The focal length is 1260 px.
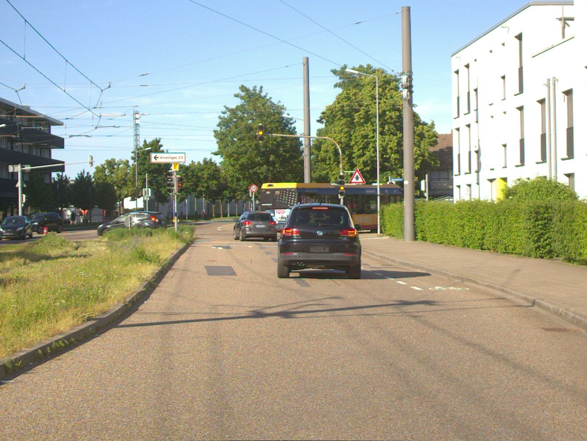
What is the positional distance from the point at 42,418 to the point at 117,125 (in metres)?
53.8

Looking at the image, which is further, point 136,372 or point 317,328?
point 317,328

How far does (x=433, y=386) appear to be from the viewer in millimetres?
11023

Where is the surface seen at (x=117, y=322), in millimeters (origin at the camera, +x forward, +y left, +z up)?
(15998, 2235, -1283)

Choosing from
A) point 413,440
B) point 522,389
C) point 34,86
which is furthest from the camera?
point 34,86

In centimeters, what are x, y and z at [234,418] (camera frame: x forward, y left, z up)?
(910, 43, -142)

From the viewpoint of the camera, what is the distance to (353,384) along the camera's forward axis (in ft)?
36.2

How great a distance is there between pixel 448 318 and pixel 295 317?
7.22 feet

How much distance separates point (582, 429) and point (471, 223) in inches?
1371

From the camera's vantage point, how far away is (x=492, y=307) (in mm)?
19843

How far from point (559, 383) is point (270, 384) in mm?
2596

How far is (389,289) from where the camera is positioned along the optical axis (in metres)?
24.0

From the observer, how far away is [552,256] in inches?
1325

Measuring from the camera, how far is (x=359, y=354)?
1317cm

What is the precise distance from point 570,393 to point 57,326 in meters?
5.68

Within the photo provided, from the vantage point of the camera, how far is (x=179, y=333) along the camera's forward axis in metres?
14.9

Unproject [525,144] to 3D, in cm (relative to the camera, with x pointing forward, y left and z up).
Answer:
(5086, -940, 305)

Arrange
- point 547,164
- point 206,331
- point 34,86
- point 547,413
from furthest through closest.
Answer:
point 34,86
point 547,164
point 206,331
point 547,413

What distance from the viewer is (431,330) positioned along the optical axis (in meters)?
16.0

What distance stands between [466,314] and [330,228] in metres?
8.22

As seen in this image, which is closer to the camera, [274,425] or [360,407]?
[274,425]

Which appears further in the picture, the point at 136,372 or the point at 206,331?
the point at 206,331

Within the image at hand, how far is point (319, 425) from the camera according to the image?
886 centimetres
